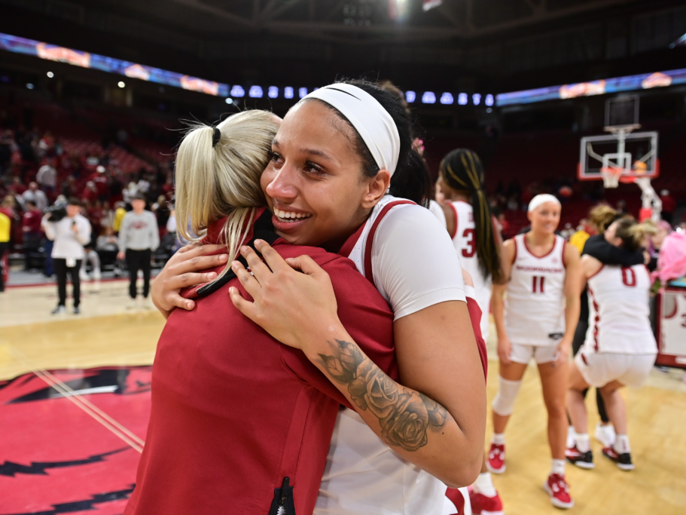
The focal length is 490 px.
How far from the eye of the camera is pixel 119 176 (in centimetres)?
1633

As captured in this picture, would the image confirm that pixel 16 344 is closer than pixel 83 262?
Yes

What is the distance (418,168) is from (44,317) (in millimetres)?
6864

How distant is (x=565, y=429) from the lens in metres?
3.01

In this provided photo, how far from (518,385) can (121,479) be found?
2483mm

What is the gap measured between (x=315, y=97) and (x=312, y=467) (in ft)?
2.47

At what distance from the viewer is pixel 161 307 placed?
4.13 feet

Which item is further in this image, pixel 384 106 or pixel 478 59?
pixel 478 59

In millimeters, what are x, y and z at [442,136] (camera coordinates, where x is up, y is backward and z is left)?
(6290, -25604, -5184)

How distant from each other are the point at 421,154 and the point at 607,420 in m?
3.12

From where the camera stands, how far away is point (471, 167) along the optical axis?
3031 millimetres

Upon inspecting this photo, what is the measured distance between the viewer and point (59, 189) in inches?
555

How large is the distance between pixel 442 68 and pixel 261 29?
9143mm

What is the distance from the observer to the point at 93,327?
6311mm

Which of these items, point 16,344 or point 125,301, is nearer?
point 16,344

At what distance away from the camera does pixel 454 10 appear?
23.5 m

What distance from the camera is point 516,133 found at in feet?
83.8

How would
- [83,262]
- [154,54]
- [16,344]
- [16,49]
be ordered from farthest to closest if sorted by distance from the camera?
1. [154,54]
2. [16,49]
3. [83,262]
4. [16,344]

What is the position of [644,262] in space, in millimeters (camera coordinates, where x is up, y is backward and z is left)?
(-38, -3583, -2185)

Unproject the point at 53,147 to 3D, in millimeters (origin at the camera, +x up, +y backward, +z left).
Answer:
(3729, -16420, 9811)

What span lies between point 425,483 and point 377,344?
409 millimetres

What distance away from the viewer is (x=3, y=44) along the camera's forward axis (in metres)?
18.4

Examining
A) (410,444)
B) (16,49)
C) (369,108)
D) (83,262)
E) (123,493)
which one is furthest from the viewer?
(16,49)
